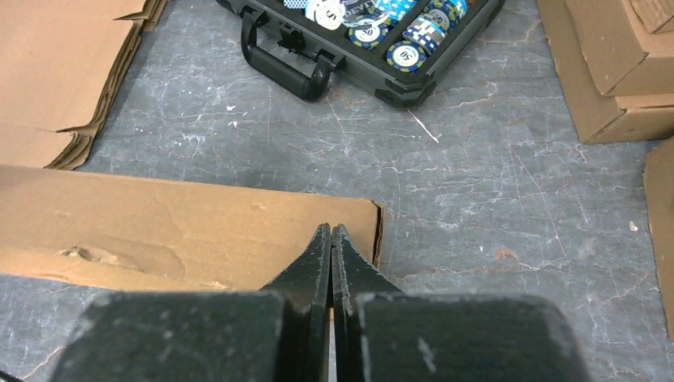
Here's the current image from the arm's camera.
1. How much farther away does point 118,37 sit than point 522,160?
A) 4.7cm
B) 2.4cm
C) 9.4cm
C)
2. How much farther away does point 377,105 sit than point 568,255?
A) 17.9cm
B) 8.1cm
B)
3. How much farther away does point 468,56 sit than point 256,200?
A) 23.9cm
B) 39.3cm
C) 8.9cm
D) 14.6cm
A)
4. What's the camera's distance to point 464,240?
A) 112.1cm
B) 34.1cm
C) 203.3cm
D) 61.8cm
B)
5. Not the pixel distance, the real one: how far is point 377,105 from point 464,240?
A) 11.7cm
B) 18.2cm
B)
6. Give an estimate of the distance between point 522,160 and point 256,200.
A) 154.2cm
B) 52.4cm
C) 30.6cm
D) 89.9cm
C)
